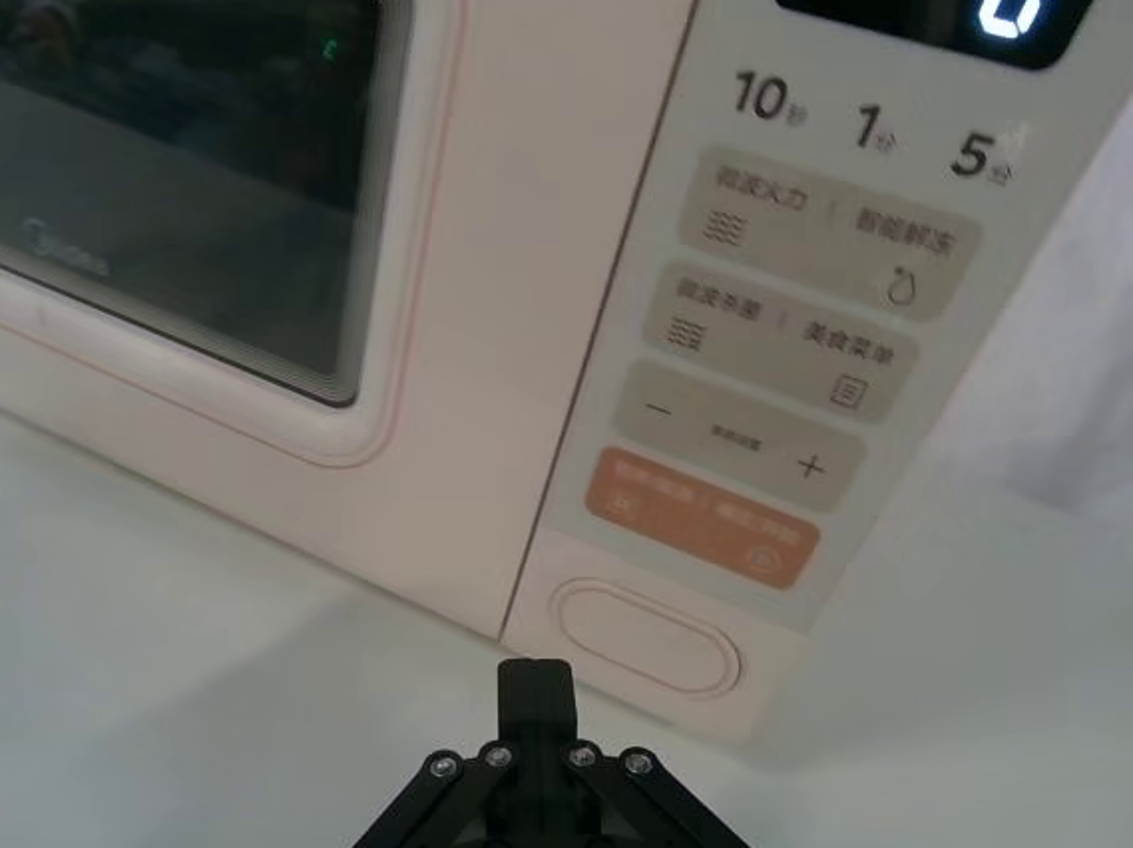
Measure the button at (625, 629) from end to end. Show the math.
Physical size ~ 5.6 cm
Edge pixels: (557, 598), (736, 680)
Apparent size = sqrt((736 - 557)**2 + (680 - 598)**2) = 197 px
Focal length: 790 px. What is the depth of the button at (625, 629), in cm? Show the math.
Depth = focal length * physical size / apparent size = 790 * 5.6 / 197 = 22.5 cm
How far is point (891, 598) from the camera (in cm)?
33.8
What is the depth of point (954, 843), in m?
0.242
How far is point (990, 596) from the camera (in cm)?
35.5
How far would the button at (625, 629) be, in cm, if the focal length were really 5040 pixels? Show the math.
Depth = focal length * physical size / apparent size = 5040 * 5.6 / 197 = 143.3 cm
